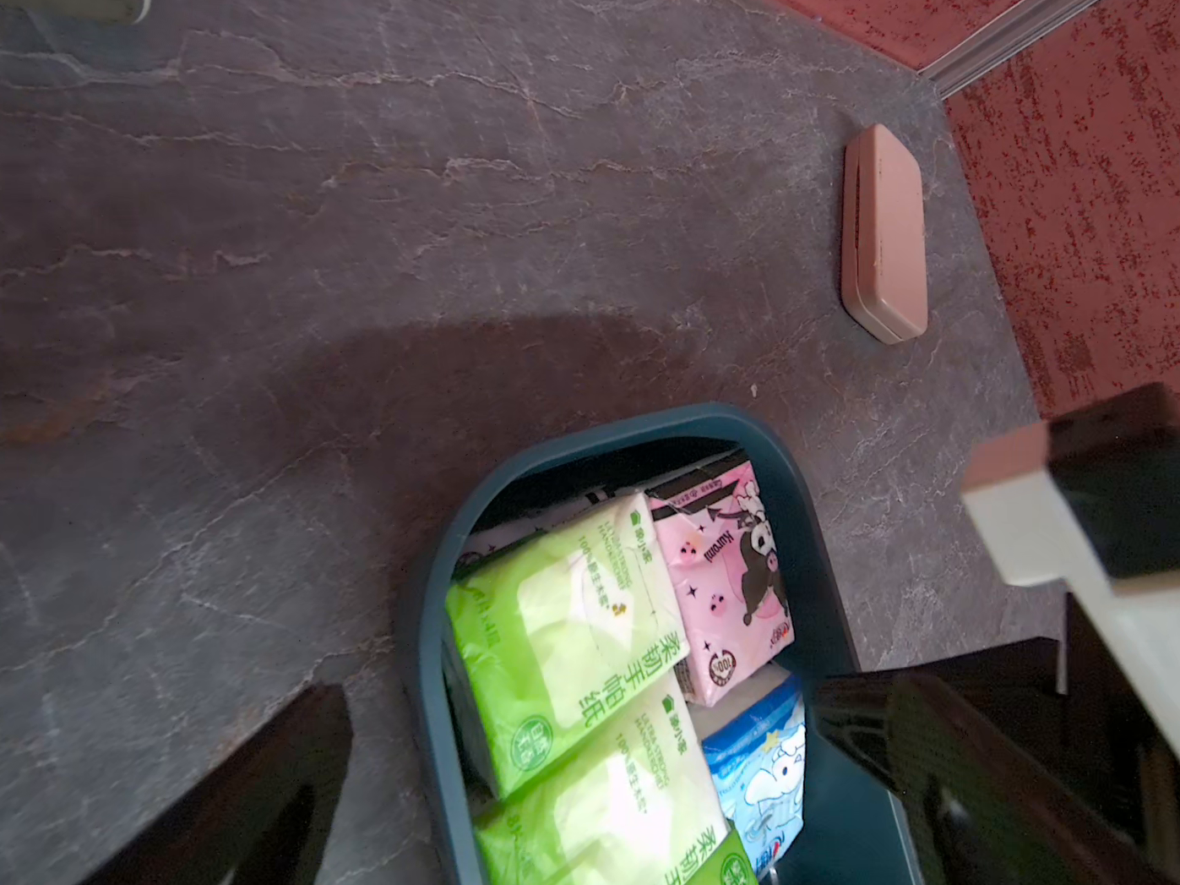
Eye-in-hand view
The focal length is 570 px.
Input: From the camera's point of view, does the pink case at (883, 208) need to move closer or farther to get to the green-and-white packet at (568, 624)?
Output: closer
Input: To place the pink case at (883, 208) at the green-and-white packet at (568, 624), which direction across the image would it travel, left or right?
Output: left
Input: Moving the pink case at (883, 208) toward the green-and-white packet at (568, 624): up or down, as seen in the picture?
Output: down
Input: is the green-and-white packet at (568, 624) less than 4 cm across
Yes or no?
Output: no
